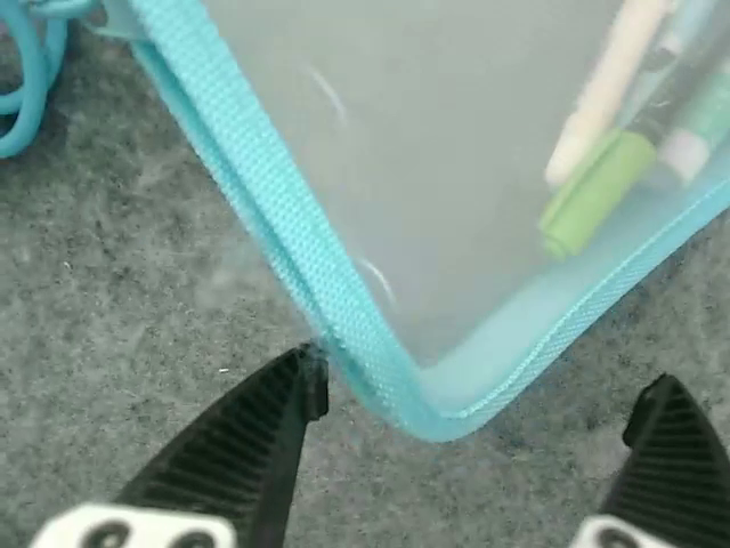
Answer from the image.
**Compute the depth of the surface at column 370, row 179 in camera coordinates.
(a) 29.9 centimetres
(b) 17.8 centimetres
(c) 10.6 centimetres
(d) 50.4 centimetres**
(b)

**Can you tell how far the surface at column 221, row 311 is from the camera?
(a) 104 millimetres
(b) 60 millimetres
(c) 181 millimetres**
(c)

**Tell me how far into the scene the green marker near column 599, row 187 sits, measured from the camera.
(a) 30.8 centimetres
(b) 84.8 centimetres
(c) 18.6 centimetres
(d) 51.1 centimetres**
(c)

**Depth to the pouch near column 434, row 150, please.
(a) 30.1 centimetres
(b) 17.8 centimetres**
(b)

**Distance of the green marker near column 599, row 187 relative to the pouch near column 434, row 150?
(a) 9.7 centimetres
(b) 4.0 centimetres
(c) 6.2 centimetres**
(c)

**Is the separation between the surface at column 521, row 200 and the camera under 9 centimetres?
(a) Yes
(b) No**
(b)

